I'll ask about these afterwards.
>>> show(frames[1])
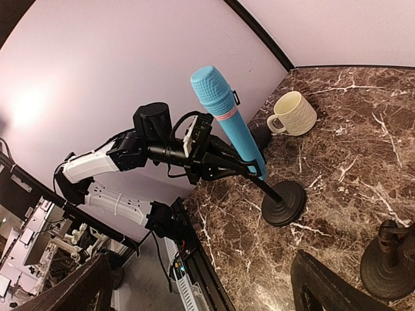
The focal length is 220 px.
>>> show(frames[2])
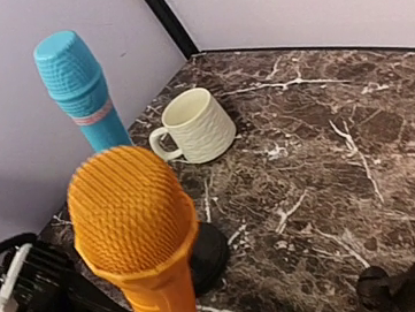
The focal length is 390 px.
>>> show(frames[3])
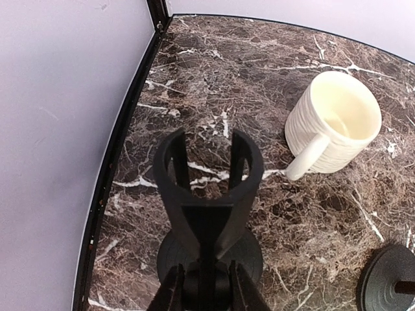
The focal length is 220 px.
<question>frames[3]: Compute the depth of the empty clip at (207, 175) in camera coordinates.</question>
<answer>~265mm</answer>
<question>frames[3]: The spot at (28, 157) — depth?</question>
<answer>~180mm</answer>
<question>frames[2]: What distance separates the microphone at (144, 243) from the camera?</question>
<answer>~134mm</answer>
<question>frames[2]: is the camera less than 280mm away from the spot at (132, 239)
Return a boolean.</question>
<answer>true</answer>
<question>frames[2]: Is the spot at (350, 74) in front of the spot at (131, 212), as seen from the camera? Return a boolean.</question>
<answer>false</answer>
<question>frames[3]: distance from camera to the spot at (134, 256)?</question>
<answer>~234mm</answer>
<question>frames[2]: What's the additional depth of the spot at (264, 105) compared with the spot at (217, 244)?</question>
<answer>~172mm</answer>
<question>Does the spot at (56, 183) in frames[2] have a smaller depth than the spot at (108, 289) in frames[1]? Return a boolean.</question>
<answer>false</answer>
